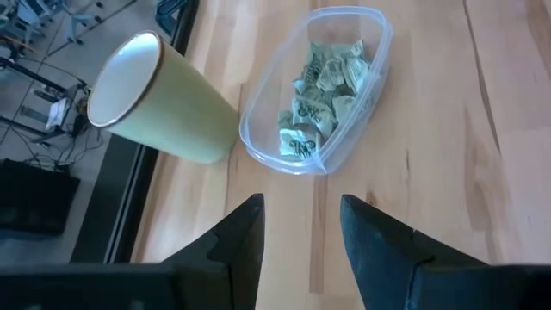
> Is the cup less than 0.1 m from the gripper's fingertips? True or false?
false
